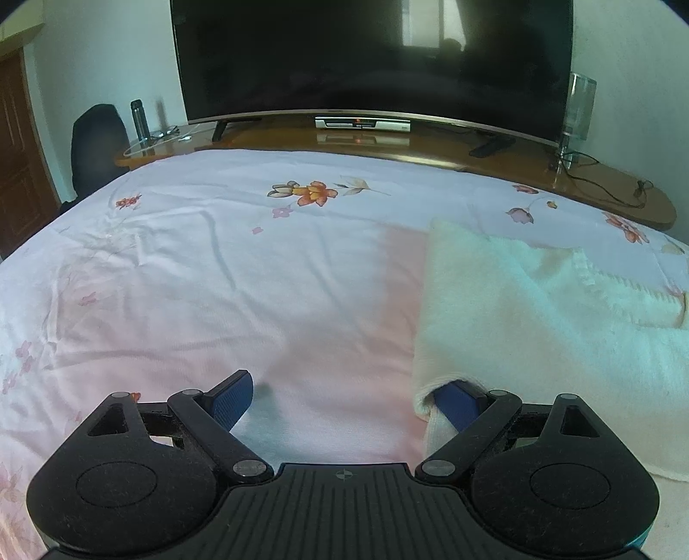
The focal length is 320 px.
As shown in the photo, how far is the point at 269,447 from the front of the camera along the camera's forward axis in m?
0.131

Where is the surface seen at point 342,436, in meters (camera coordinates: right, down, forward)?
(0.000, 0.063, 0.134)

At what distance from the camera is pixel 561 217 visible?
0.938ft

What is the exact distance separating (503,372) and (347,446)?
0.081 metres

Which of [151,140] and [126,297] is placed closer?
[126,297]

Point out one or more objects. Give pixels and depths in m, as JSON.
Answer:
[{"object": "flowered bed sheet", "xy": [207, 267], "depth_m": 0.229}, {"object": "dark television", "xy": [370, 60], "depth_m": 0.656}, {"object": "white knitted garment", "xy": [530, 310], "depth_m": 0.158}, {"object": "wooden shelf", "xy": [431, 149], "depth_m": 0.700}]

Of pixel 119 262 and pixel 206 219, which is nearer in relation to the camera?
pixel 119 262

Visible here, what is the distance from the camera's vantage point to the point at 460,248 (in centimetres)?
19.1

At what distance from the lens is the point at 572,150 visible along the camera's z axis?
2.318 ft

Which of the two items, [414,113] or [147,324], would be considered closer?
[147,324]

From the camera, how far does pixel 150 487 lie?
47 mm

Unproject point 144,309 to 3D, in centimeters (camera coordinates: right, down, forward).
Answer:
(-14.2, 1.0, 19.7)

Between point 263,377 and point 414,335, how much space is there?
85 millimetres

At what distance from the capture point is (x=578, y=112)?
608mm

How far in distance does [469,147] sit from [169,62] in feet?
4.523

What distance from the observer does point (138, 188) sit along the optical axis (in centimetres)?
36.5

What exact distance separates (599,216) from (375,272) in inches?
12.38

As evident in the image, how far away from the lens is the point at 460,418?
4.20 inches
